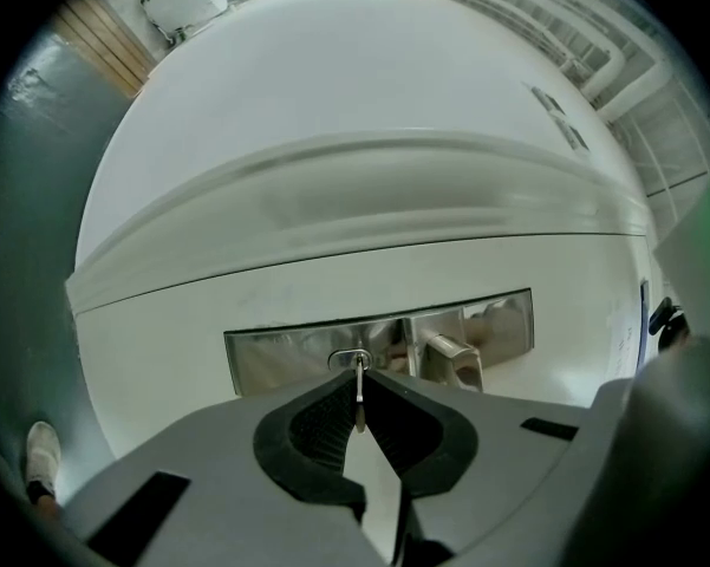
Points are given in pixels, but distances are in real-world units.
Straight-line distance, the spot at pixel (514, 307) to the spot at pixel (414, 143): 18.0 cm.
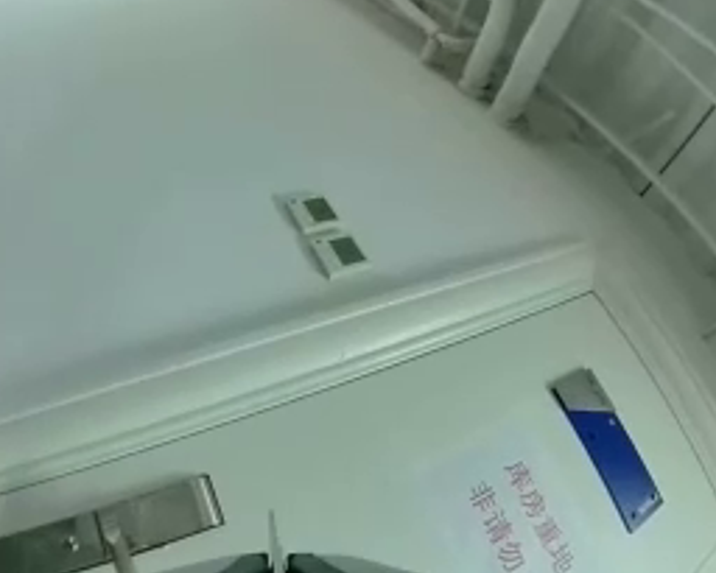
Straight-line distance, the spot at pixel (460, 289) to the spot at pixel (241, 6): 139.5 cm.
